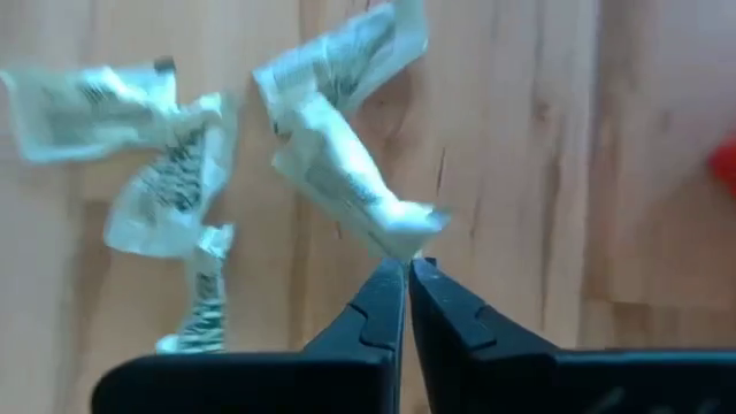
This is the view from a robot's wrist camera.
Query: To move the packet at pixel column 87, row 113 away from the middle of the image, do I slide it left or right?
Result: Left
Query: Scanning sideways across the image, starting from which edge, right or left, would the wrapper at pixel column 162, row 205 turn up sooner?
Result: Left
